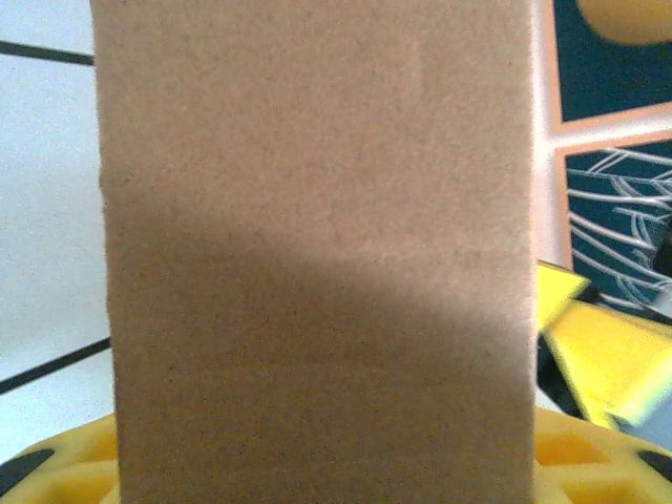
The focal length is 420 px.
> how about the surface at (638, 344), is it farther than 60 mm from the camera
Yes.
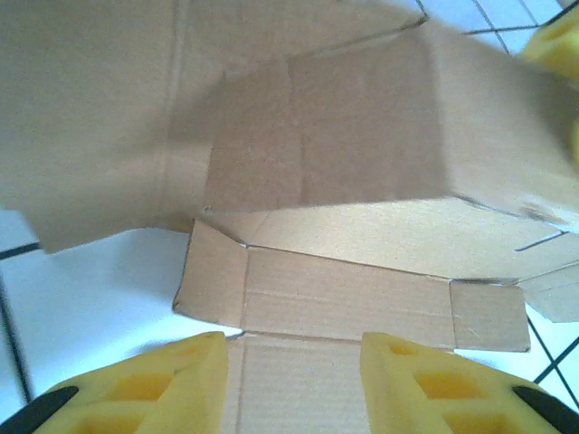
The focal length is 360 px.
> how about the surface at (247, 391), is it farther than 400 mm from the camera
No.
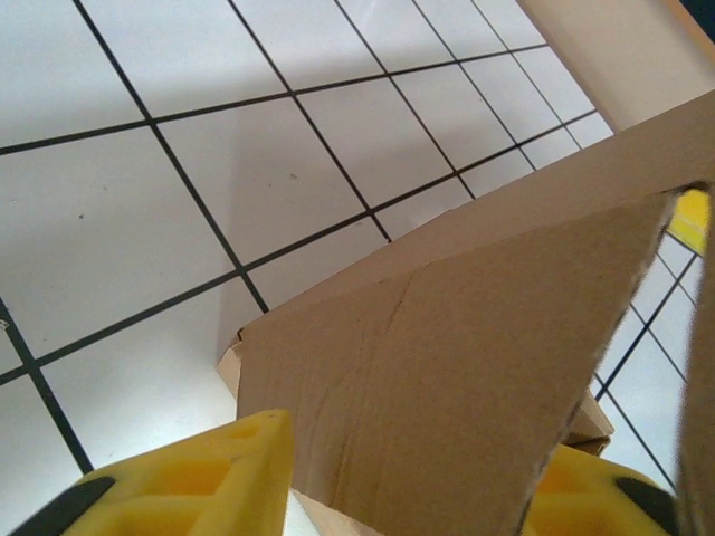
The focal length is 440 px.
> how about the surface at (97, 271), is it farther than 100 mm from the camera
Yes.
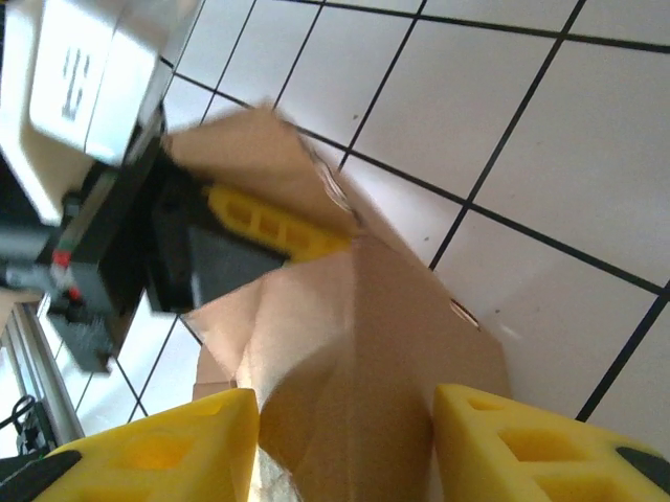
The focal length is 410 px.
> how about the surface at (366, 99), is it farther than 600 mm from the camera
No.
